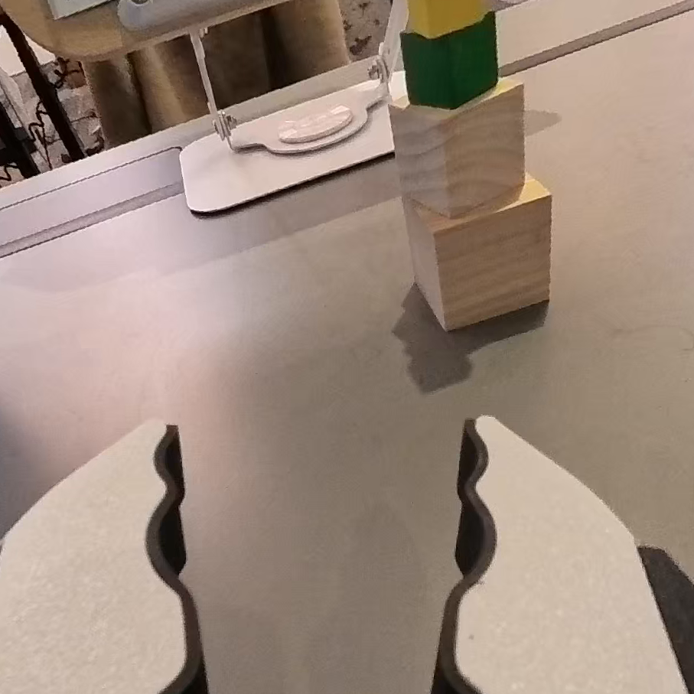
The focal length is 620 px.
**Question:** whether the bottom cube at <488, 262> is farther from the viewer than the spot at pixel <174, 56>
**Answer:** no

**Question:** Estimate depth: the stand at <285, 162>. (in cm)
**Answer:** 50.6 centimetres

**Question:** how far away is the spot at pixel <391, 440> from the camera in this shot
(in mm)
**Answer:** 246 millimetres

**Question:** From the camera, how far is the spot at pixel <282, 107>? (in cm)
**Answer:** 62.9 centimetres

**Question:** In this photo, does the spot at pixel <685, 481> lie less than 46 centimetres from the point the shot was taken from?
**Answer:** yes

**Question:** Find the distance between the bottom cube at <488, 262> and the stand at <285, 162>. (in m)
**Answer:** 0.269 metres

